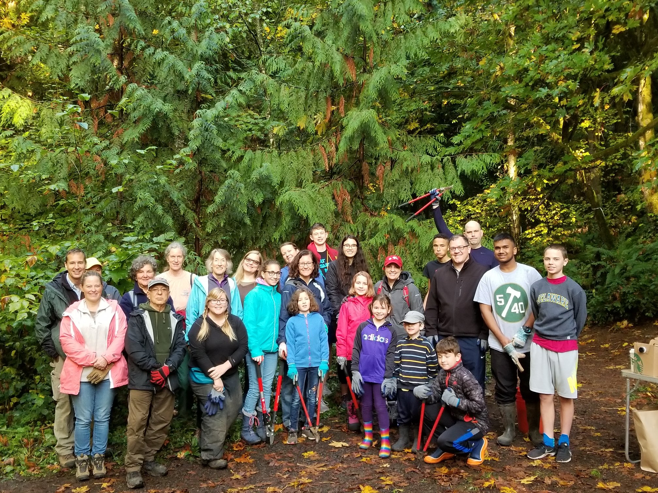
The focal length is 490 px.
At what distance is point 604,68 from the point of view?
7680 millimetres

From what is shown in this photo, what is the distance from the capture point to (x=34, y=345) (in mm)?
5430

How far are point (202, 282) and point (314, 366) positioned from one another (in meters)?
1.46

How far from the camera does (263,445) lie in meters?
5.03

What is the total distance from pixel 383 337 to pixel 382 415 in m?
0.74

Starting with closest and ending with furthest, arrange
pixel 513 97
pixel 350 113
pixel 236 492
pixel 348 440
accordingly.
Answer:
pixel 236 492, pixel 348 440, pixel 350 113, pixel 513 97

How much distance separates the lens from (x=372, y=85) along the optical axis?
277 inches

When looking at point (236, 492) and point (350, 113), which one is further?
point (350, 113)

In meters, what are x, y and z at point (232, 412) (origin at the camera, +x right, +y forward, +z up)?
(-0.92, 4.69, -1.58)

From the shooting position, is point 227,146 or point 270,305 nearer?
point 270,305

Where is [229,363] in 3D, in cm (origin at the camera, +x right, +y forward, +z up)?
(-93, 462, -110)

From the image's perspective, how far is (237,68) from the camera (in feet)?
37.0

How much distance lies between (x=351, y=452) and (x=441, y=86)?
933cm

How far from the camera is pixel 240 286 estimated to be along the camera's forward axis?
540 cm

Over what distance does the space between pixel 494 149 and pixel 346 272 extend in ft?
28.3

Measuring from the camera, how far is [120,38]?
25.4 ft

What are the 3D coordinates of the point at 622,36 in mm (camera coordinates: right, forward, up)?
(5608, 9414, 4029)

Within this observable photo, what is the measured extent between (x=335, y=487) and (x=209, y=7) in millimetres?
8944

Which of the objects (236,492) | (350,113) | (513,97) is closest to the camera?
(236,492)

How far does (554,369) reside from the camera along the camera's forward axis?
4.40m

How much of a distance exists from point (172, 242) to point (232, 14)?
6.63 meters

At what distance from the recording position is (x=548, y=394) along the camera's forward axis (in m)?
4.43

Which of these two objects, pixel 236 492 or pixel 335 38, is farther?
pixel 335 38
